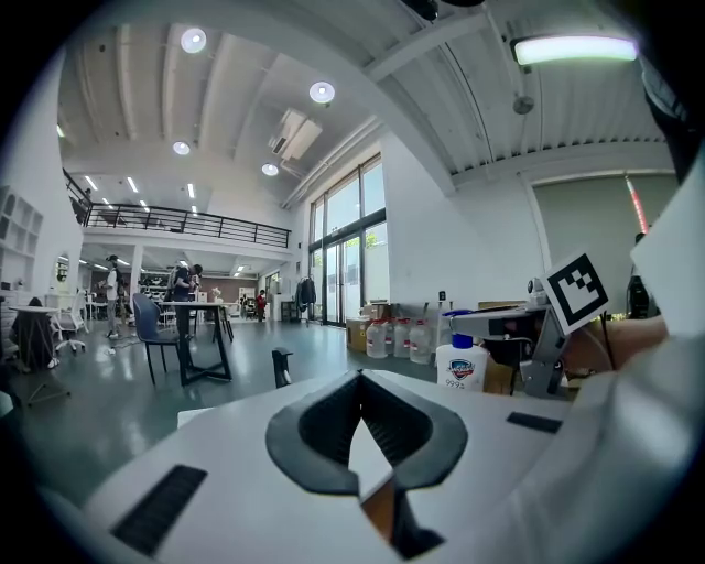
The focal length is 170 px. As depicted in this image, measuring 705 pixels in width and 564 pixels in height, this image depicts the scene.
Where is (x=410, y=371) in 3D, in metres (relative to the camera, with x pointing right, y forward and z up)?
(0.608, 1.657, -0.941)

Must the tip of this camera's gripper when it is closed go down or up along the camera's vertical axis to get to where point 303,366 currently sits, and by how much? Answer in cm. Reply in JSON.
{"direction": "down", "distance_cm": 90.7}

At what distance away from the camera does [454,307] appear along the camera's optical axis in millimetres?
2140

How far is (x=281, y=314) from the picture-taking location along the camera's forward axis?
18.588 feet

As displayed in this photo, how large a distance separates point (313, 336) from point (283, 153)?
17.003 feet

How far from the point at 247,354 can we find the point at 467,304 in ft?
10.38

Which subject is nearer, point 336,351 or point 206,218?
point 336,351

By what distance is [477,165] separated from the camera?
1.74 metres

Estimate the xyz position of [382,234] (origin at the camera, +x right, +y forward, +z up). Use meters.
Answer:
(0.607, 3.483, 1.129)

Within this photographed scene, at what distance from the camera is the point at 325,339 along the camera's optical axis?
3.16m

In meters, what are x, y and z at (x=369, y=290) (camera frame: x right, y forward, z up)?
(0.331, 3.695, -0.094)

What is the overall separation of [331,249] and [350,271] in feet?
3.63

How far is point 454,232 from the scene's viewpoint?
2141mm

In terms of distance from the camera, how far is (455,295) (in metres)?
2.13

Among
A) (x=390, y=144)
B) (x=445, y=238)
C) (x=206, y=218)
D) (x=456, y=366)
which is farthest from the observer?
(x=206, y=218)

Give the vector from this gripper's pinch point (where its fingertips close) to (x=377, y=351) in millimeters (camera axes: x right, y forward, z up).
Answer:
(297, 2045, -841)

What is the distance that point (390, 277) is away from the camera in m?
2.93

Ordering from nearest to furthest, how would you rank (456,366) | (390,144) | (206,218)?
(456,366) → (390,144) → (206,218)

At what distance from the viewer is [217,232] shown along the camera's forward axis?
4.48 m

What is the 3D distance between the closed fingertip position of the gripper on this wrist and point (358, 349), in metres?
2.51

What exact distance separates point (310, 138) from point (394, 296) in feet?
15.19

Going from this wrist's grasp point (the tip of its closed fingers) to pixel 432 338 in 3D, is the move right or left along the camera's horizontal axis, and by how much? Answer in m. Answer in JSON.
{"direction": "right", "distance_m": 0.972}

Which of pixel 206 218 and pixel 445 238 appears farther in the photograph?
pixel 206 218

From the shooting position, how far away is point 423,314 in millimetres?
2096

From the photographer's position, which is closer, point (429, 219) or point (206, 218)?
point (429, 219)

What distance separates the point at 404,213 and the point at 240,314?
6.94 m

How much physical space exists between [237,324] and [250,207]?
13.605ft
